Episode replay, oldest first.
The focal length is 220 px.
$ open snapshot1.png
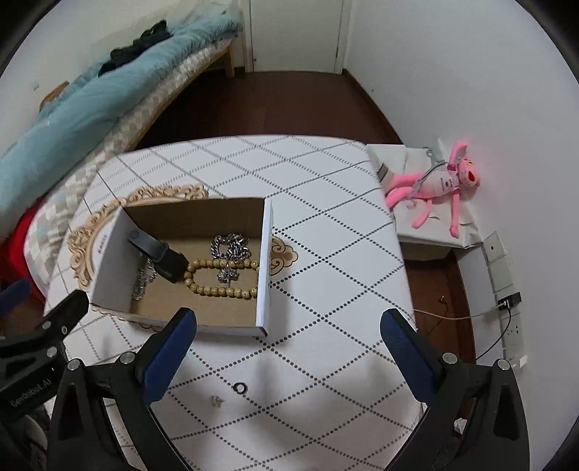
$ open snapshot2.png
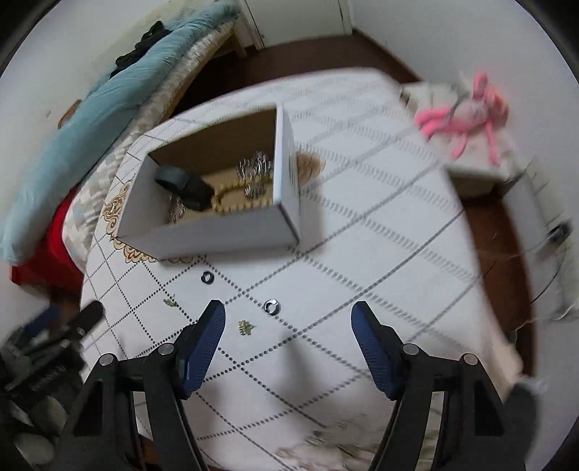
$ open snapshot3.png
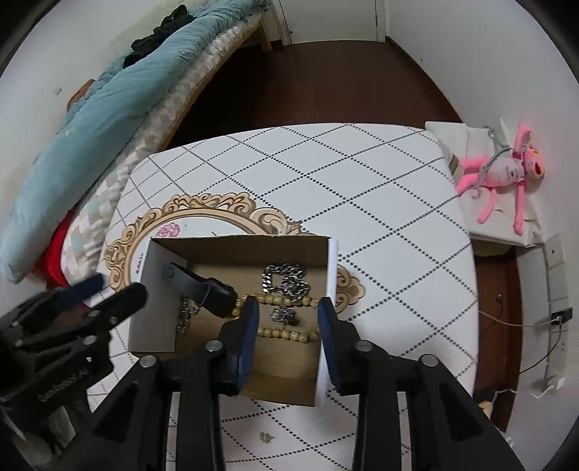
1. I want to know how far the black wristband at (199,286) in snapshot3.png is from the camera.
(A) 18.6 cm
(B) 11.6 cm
(A)
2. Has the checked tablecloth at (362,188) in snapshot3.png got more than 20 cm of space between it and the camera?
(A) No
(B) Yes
(B)
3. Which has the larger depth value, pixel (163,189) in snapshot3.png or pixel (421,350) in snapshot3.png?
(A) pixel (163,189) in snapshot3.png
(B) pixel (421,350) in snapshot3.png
(A)
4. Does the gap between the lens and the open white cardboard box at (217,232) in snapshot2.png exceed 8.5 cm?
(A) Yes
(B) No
(A)
